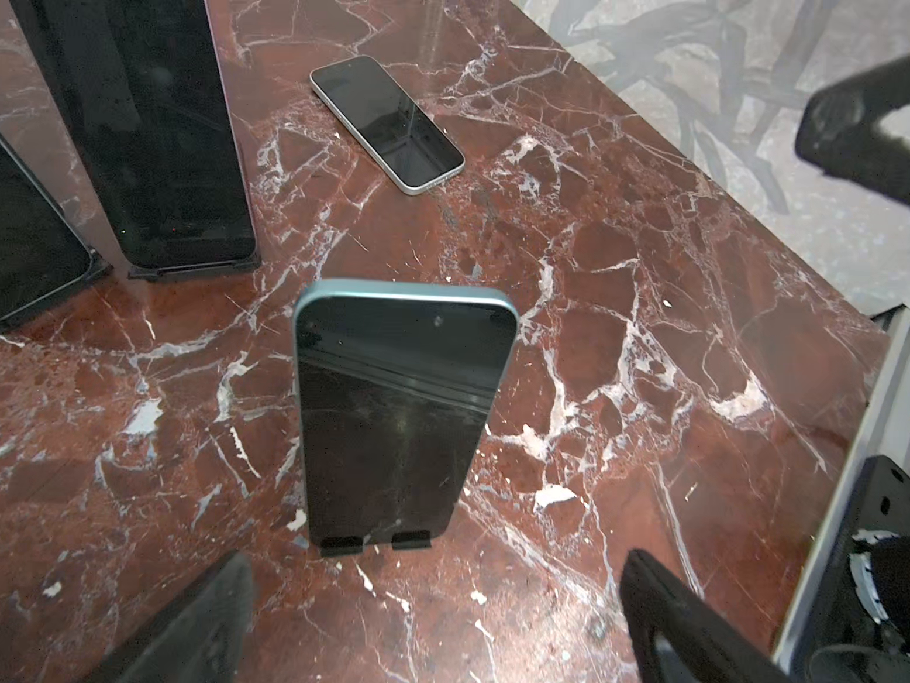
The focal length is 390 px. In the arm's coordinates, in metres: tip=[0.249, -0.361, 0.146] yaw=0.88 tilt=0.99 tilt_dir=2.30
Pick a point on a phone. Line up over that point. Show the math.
Phone: at (359, 91)
Where the gripper would land: (377, 581)
Gap right in the picture ≈ -0.041 m
Gap up in the picture ≈ 0.364 m
Picture right, in the arm's axes = (cos(yaw), sin(yaw)) = (cos(0.88), sin(0.88)) = (0.637, 0.771)
Picture up, in the arm's axes = (-sin(yaw), cos(yaw)) = (-0.771, 0.637)
Move = gap right * picture right + gap up * picture up = -0.041 * (0.637, 0.771) + 0.364 * (-0.771, 0.637) = (-0.307, 0.200) m
Goal = tip + move = (0.249, -0.361) + (-0.307, 0.200) = (-0.058, -0.161) m
Length of the move = sqrt((-0.307)^2 + 0.200^2) = 0.366 m
Already lined up (within 0.02 m)? 0.366 >= 0.02, so no
